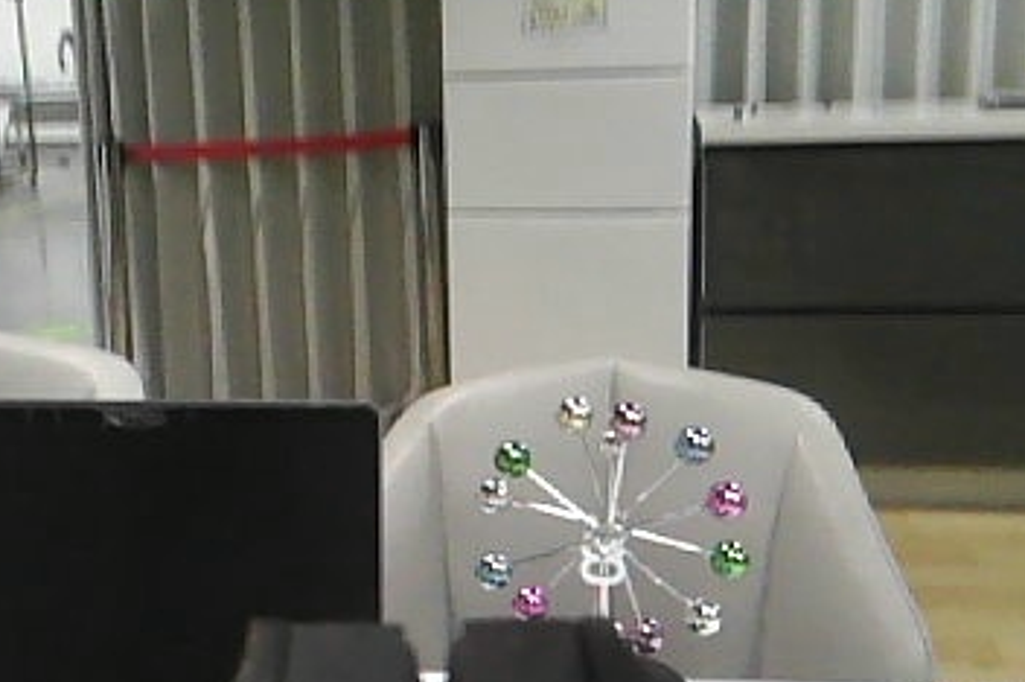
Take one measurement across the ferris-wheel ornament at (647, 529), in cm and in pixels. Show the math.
Physical size ≈ 16.7 cm
Edge pixels: (483, 483), (749, 558)
Apparent size = √((749 - 483)² + (558 - 483)²) = 276 px
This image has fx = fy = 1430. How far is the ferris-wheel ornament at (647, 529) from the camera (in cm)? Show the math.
Distance from the camera = focal length · physical size / apparent size = 1430 · 16.7 / 276 = 86.5 cm
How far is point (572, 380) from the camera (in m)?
1.21
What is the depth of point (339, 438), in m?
0.89
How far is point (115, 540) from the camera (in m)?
0.92
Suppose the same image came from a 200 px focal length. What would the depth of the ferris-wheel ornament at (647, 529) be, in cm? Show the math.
Distance from the camera = focal length · physical size / apparent size = 200 · 16.7 / 276 = 12.1 cm
